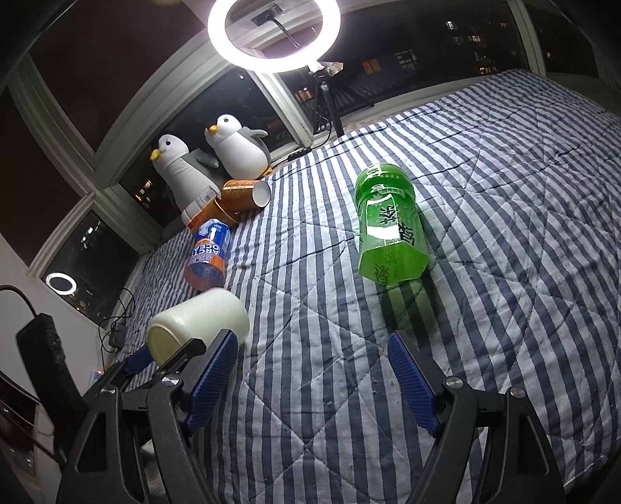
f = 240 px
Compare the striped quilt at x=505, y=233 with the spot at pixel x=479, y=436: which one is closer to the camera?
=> spot at pixel x=479, y=436
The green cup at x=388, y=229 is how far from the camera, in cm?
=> 18.1
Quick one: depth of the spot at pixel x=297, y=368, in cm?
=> 20.9
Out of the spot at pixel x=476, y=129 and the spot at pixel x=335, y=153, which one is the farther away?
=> spot at pixel x=335, y=153
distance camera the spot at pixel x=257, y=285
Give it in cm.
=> 31.5
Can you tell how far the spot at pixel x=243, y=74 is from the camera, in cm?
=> 46.4
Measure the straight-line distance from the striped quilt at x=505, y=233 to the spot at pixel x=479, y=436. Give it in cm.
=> 18.1
